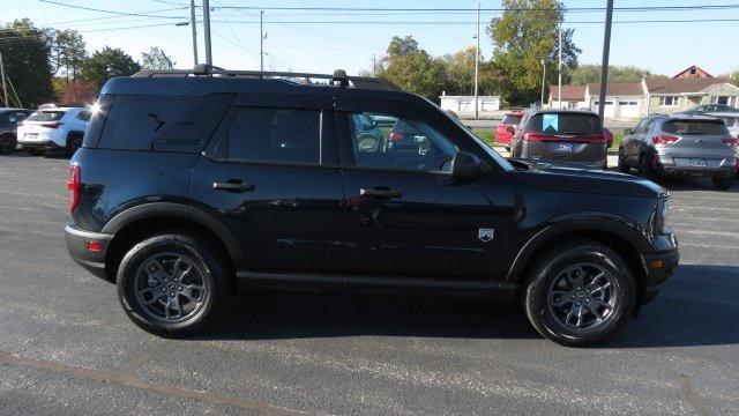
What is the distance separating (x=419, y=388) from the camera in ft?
11.7

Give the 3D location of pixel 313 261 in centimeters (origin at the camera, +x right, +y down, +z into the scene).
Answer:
(-41, 39, 417)

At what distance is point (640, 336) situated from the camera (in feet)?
14.5

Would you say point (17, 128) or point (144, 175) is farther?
point (17, 128)

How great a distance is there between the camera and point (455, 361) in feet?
13.1

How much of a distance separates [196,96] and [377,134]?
138cm

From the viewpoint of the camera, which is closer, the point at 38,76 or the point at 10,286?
the point at 10,286

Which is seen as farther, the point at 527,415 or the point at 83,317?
the point at 83,317

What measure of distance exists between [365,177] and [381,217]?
31cm

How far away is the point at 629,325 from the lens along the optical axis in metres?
4.64

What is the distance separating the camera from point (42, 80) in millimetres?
63281

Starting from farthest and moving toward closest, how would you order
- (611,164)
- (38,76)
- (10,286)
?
(38,76)
(611,164)
(10,286)

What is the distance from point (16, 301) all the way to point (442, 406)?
3870 mm

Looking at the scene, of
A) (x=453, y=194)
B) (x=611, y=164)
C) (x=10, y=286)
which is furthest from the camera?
(x=611, y=164)

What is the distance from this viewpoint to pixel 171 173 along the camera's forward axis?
4.15 meters

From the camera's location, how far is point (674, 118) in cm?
1209

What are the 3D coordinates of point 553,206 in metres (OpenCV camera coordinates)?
(1.31, -0.01, 4.06)

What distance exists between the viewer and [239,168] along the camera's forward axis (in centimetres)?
413

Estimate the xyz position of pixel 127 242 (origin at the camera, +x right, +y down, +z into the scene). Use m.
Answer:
(-1.88, 0.26, 4.43)

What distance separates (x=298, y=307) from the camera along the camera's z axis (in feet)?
16.4

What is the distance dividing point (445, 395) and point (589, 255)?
4.94 ft

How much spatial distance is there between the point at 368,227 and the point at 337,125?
2.58ft

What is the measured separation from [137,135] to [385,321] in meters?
2.41
